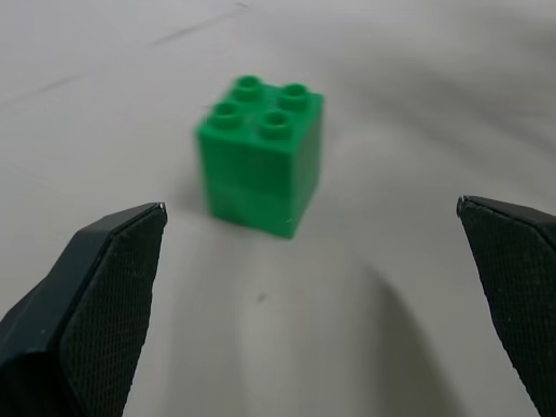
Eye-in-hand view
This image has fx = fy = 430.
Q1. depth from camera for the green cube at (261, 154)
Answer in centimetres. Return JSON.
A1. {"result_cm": 12}

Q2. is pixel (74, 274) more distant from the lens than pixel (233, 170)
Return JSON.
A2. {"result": false}

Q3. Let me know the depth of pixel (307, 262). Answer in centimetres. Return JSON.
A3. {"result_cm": 13}

